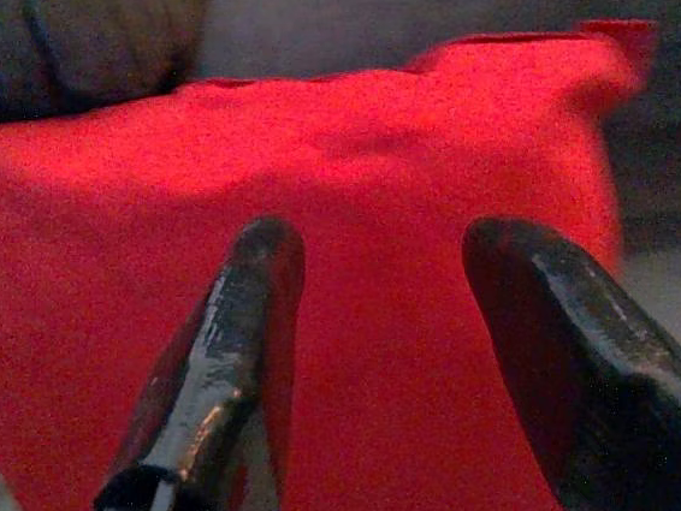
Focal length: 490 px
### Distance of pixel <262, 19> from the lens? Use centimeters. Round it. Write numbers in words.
twenty-seven centimetres

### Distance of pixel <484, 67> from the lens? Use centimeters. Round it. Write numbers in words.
nineteen centimetres

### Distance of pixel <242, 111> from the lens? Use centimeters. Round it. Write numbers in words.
twenty centimetres

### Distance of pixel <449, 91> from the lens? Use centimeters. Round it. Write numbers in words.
eighteen centimetres

